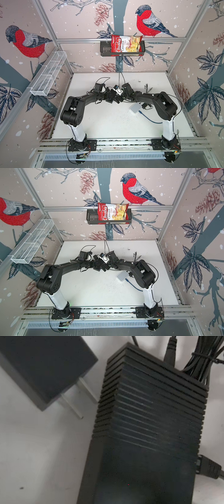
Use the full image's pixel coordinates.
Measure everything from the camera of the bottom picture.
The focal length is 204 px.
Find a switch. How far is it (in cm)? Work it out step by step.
Pixel: (143, 479)
Edges: (81, 480), (192, 495)
Size in the image = √((192 - 81)² + (495 - 480)²) = 112 px
Physical size ≈ 6.8 cm
Depth = focal length · physical size / size in the image = 204 · 6.8 / 112 = 12.4 cm
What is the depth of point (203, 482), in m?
0.169
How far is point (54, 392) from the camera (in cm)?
9.5
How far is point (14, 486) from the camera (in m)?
0.105
